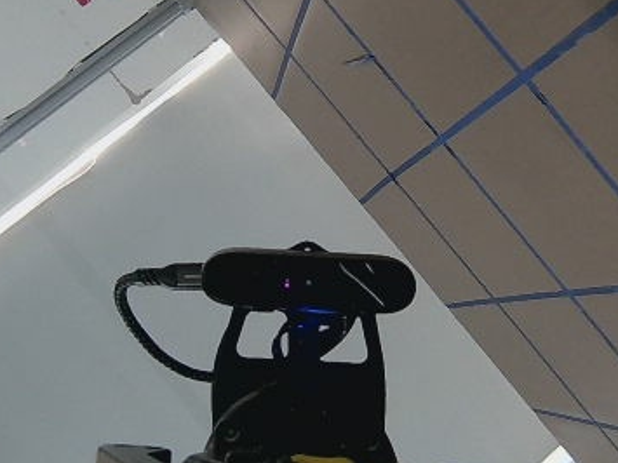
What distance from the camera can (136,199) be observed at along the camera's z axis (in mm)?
2468

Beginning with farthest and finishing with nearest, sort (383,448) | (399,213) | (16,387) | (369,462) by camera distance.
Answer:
(16,387) > (399,213) > (383,448) > (369,462)

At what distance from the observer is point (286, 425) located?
29.5 centimetres

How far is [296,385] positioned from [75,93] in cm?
114.8

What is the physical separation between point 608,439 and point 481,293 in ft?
0.934

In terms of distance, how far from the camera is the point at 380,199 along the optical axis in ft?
4.317

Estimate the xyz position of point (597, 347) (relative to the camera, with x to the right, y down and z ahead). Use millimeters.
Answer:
(355, 143, 999)

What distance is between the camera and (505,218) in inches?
38.17

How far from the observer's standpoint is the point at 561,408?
1281mm

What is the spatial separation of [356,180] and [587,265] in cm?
54.1

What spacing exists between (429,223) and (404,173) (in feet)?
0.332

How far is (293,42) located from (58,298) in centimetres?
152.6

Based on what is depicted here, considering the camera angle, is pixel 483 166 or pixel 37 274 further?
pixel 37 274

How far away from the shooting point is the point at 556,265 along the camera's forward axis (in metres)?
0.940

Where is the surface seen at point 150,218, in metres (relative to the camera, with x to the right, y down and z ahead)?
(-0.484, -0.040, 2.468)

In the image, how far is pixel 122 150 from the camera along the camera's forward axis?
2.476m

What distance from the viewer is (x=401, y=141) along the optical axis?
3.524 ft

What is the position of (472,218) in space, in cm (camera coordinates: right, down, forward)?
(21.1, -1.7, 105.3)

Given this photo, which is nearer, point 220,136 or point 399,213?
point 399,213

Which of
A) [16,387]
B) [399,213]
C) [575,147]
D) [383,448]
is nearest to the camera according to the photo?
[383,448]

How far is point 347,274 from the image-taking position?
32.6cm

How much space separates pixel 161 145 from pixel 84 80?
45.05 inches

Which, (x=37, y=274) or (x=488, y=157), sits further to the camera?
(x=37, y=274)
